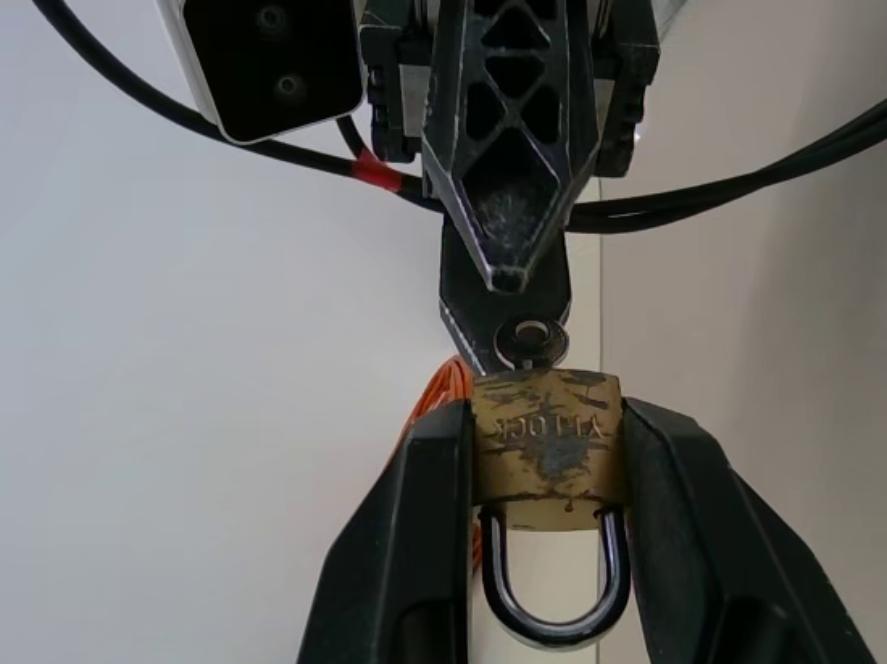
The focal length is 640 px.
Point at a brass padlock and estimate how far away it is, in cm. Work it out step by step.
Pixel: (550, 444)
Endpoints: (549, 371), (552, 529)
Size in the image = √((552 - 549)² + (529 - 371)²) = 158 px
True size ≈ 2.4 cm
Depth = focal length · true size / size in the image = 640 · 2.4 / 158 = 9.7 cm
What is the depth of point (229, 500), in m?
0.63
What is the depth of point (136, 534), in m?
0.58
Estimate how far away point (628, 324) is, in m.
0.44
